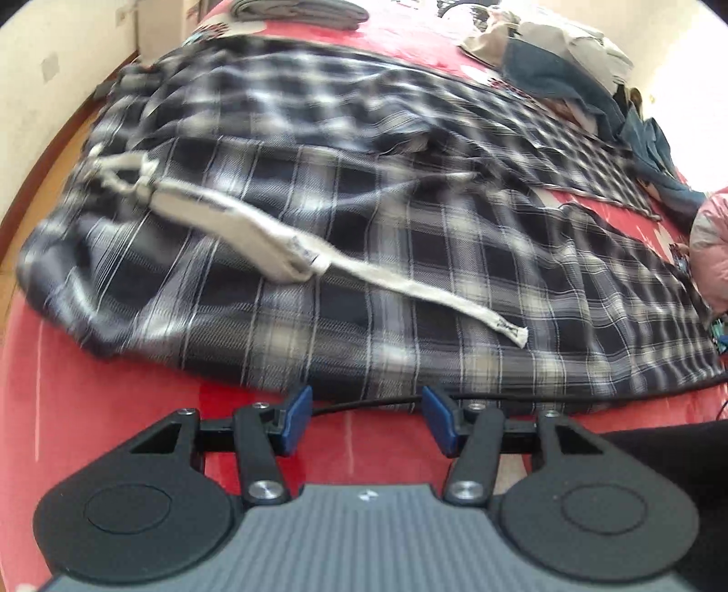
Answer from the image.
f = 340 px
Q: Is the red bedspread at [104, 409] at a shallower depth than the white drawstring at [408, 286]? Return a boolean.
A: true
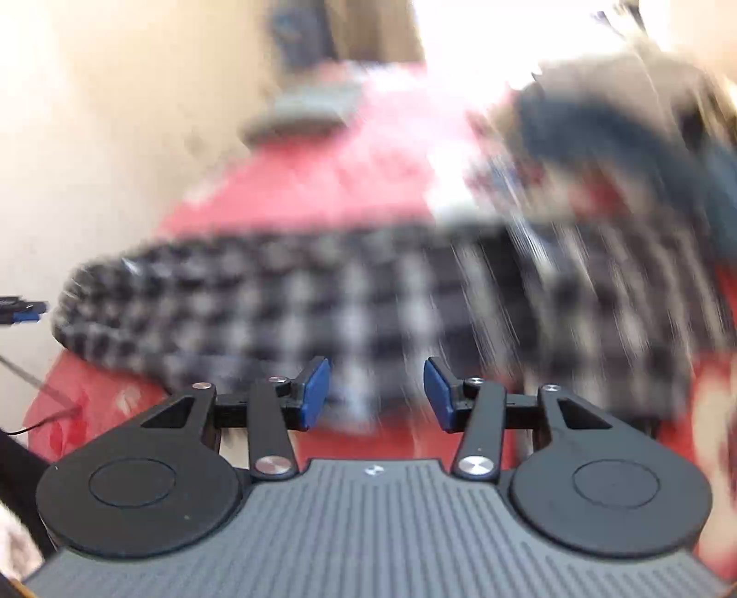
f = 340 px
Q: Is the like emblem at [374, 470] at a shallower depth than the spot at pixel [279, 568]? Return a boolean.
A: false
